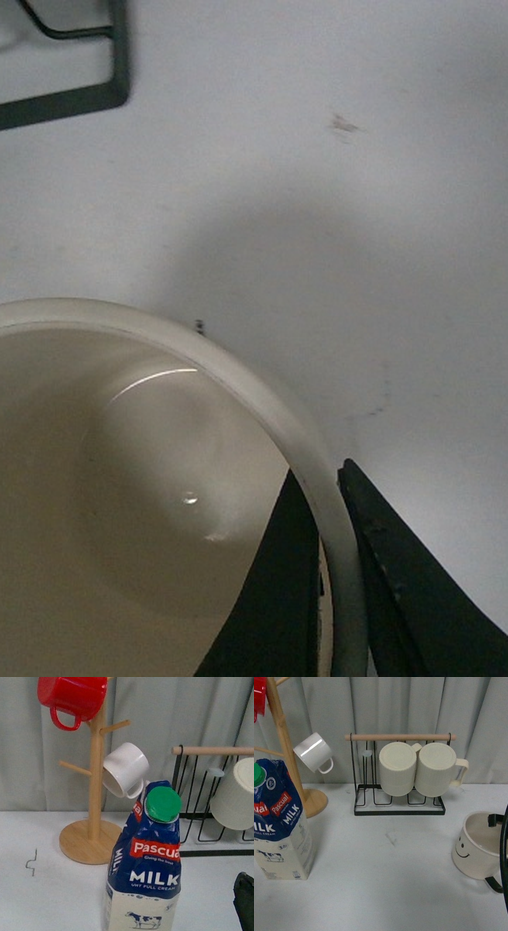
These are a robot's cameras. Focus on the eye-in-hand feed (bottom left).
Input: How much approach distance remains between the fingertips and the milk located at column 144, row 886? Round it.
Output: Looks like 5in.
Input: How far sideways must you move the gripper to be aligned with the milk located at column 144, row 886? Round it.
Output: It comes to 2in right.
Input: Report the milk located at column 144, row 886's offset above or below the gripper's aim line in the end effector's frame. Round it.
Output: Target offset 5in down.
